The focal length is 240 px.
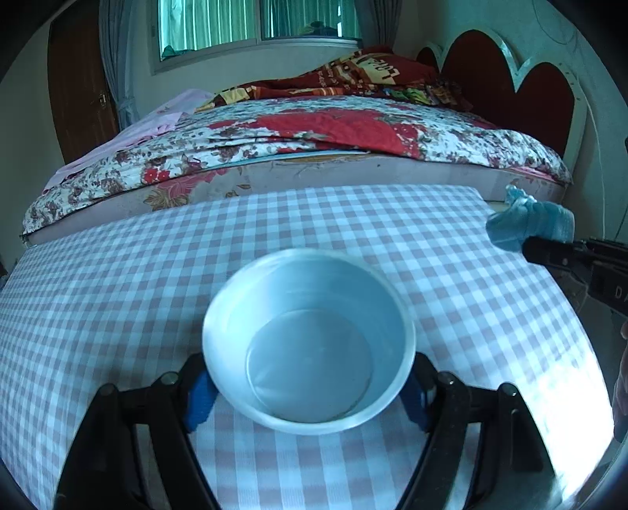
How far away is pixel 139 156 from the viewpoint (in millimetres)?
351

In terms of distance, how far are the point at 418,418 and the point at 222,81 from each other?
75.41 inches

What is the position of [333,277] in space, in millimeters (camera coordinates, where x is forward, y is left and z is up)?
(117, -13, -5)

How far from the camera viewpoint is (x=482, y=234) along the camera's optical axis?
0.27 m

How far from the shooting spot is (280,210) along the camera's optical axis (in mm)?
319

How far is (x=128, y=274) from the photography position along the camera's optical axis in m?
0.24

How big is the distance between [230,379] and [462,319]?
0.655ft

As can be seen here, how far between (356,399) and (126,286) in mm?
278

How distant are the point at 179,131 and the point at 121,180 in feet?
0.53

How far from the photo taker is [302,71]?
1.28m

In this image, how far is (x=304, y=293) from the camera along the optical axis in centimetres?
12.3

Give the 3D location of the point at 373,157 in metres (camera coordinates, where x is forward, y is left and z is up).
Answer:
(0.393, -0.121, 0.200)

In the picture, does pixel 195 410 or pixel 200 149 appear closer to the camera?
pixel 195 410

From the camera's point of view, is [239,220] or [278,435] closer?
[278,435]

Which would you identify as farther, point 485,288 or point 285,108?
point 285,108

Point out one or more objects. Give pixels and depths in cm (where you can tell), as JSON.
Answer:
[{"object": "pink-and-white checked table", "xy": [118, 283], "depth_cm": 23.4}, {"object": "mask", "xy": [528, 224]}, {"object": "floral cover", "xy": [314, 133], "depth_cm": 37.1}]

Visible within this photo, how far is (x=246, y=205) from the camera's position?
332 millimetres

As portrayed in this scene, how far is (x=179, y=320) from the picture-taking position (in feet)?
0.65
